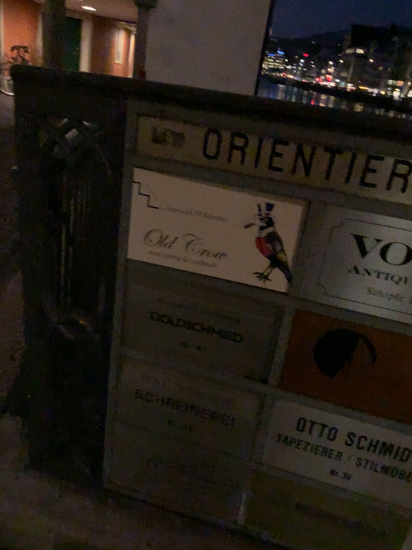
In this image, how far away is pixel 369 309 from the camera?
809 mm

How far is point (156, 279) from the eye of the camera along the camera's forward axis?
91cm

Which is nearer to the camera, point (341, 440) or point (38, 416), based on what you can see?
point (341, 440)

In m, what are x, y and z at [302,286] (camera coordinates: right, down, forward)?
(0.18, 0.03, 0.83)

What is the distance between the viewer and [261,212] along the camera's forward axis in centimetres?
81

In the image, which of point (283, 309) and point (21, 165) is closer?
point (283, 309)

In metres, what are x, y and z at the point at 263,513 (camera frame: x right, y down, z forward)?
(0.13, 0.56, 1.04)

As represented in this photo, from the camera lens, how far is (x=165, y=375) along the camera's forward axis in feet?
3.25

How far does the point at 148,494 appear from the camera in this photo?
1132mm

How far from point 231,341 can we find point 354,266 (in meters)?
0.29

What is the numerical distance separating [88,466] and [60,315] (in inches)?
24.6

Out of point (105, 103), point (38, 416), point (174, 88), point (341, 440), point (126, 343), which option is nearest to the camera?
point (174, 88)

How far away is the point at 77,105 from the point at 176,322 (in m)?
0.46

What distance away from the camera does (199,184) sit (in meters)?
0.82

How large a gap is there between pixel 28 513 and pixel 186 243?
826mm

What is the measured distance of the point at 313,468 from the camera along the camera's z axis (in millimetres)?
964

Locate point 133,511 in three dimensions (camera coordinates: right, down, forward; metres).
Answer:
(-0.18, 0.61, 1.15)

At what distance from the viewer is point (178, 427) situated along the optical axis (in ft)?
3.37

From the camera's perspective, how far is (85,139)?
3.01 ft

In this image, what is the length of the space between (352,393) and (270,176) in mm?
443

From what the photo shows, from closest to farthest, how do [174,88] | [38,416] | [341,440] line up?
[174,88] → [341,440] → [38,416]

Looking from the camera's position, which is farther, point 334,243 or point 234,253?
point 234,253

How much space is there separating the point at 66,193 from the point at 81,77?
939mm
